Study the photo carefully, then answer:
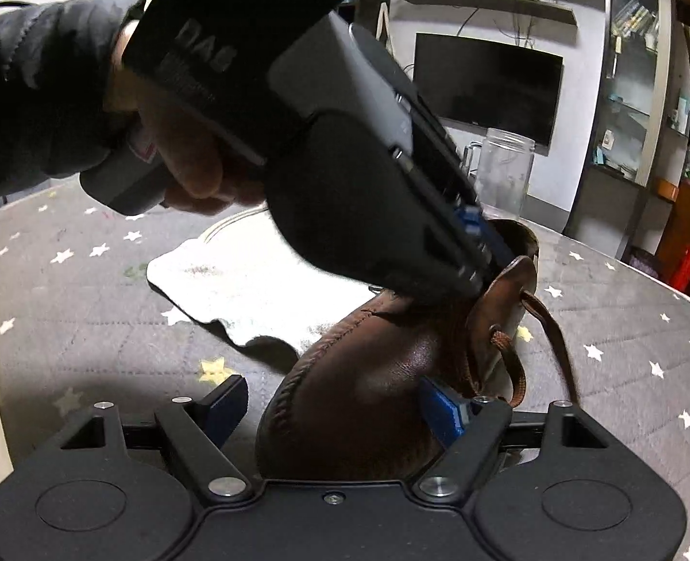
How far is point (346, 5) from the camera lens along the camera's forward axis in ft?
6.83

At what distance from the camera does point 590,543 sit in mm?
34

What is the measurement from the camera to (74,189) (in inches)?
20.82

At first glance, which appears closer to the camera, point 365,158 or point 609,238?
point 365,158

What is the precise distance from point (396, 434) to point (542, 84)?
2430mm

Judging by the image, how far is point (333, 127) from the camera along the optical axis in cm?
8.6

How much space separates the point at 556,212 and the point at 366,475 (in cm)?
225.1

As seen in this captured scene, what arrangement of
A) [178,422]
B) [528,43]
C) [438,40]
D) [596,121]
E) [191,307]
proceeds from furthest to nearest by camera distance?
[438,40], [528,43], [596,121], [191,307], [178,422]

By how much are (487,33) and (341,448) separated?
2621 millimetres

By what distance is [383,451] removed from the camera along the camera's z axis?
123 millimetres

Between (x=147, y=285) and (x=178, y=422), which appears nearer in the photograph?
(x=178, y=422)

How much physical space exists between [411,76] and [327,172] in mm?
2726

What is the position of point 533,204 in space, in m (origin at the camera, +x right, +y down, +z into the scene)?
(1.161, -0.473, 1.984)

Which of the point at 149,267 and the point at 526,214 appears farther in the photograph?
the point at 526,214

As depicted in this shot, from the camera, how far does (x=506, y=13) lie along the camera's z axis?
1.71 meters

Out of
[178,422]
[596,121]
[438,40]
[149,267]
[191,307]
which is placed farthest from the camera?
[438,40]

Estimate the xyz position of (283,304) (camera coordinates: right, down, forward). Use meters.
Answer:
(-0.051, 0.019, 0.296)

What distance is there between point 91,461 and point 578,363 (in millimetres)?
334

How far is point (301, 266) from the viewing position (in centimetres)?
35.2

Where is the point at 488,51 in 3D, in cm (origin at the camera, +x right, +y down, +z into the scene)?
(94.7, -150.4, 189.0)

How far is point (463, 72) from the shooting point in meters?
2.07

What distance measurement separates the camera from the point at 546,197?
2.09 meters

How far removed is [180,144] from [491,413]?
4.65 inches
